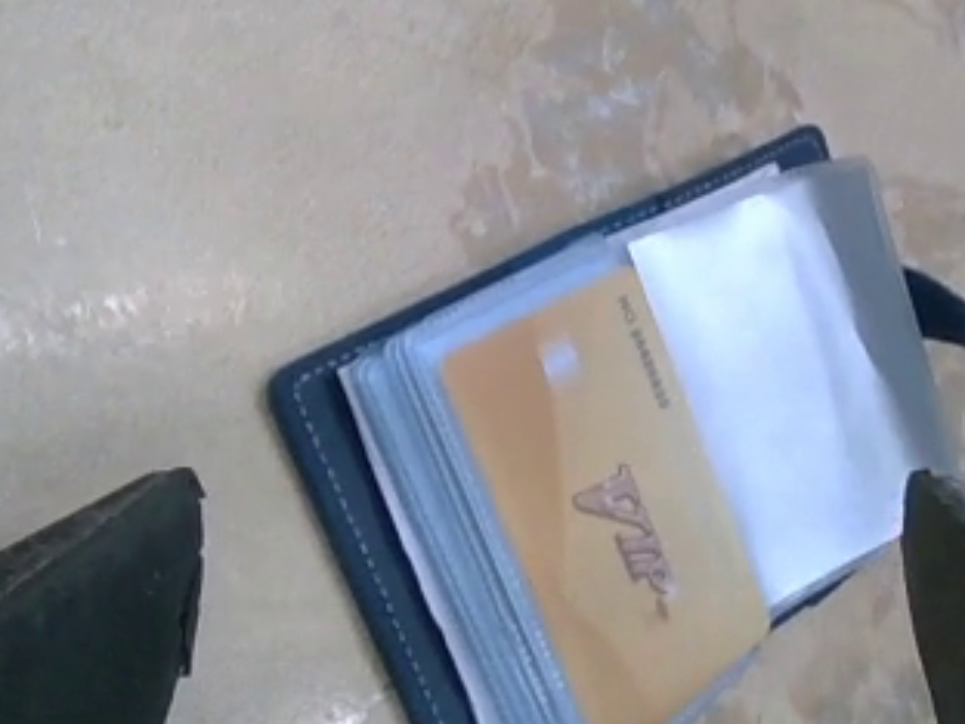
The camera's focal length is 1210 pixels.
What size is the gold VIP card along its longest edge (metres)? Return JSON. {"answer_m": 0.083}
